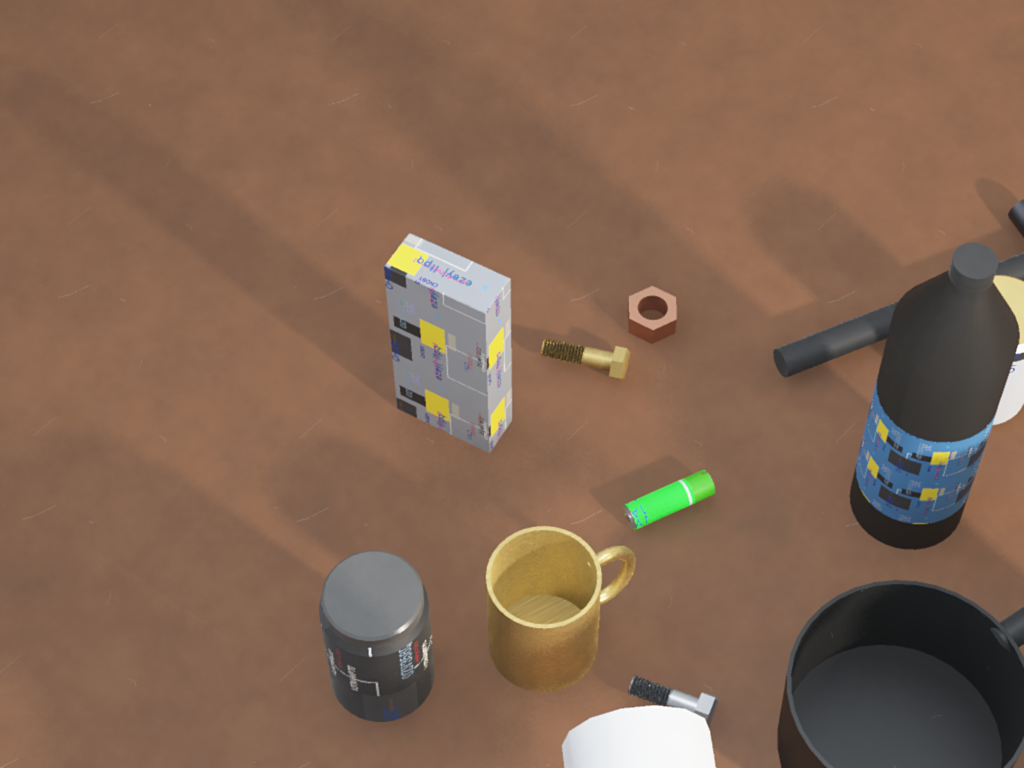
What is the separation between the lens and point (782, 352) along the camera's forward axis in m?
1.72

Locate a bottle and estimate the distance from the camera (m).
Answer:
(934, 403), 1.477 m

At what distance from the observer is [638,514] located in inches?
64.58

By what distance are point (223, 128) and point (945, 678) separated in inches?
30.94

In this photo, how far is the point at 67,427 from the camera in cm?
171.1

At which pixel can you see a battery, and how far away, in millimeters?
[669,499], 1647 millimeters

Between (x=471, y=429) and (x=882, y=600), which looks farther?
(x=471, y=429)

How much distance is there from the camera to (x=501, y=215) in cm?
182.7

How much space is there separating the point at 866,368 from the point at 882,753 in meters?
0.34

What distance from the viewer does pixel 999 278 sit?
5.414ft

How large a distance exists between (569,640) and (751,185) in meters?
0.51

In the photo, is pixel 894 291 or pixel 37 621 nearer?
pixel 37 621

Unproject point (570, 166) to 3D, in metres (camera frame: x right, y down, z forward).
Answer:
(0.051, -0.189, 1.856)

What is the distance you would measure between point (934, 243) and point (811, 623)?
44.2cm

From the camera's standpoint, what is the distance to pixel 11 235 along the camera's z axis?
71.60 inches

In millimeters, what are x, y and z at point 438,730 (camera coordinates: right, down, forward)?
(-54, 253, 1563)

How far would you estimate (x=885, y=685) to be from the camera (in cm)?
157.6

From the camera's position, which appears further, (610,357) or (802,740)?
(610,357)

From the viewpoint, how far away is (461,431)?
1690mm
